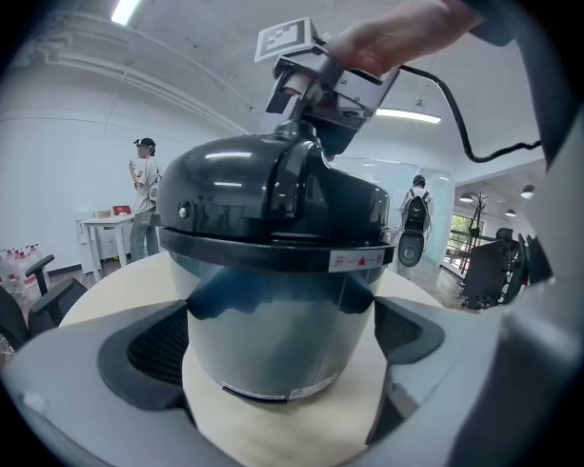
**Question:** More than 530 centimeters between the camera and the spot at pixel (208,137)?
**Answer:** no

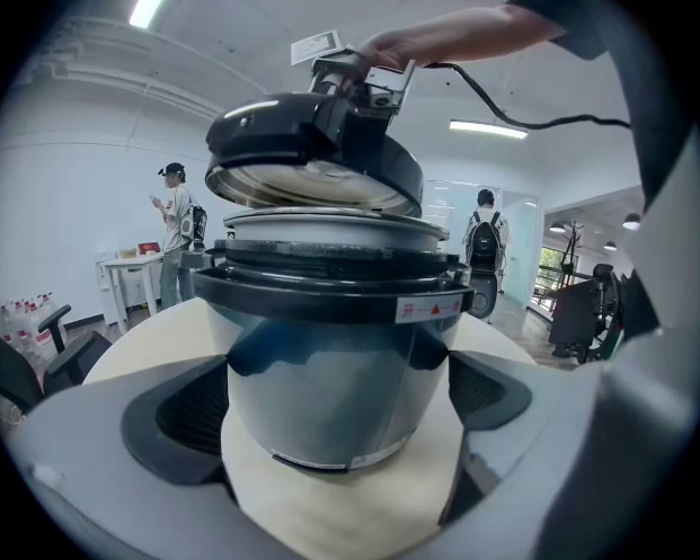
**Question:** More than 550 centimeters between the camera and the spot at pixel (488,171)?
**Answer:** no

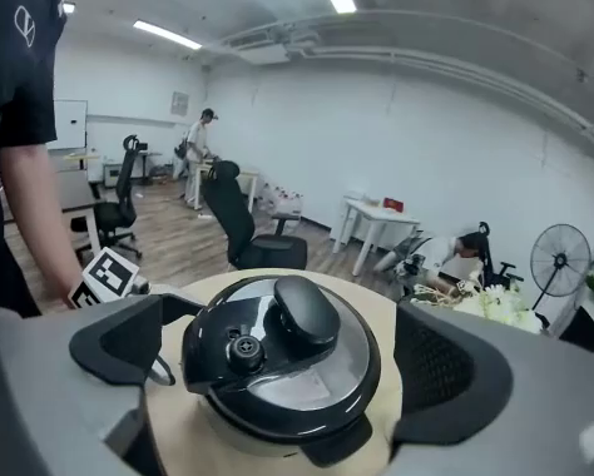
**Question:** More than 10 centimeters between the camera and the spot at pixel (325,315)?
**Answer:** yes

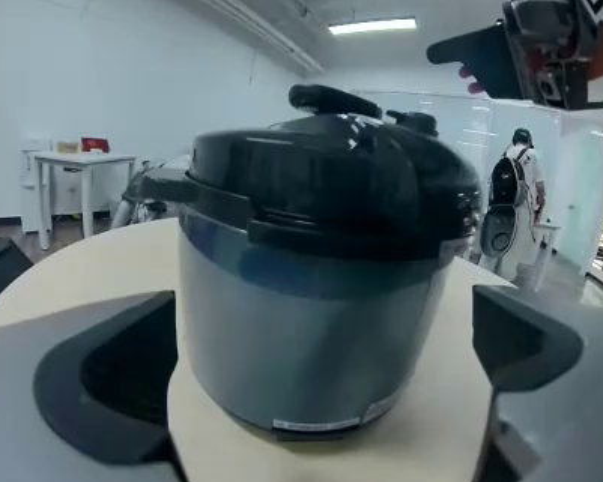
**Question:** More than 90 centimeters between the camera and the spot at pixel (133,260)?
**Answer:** no

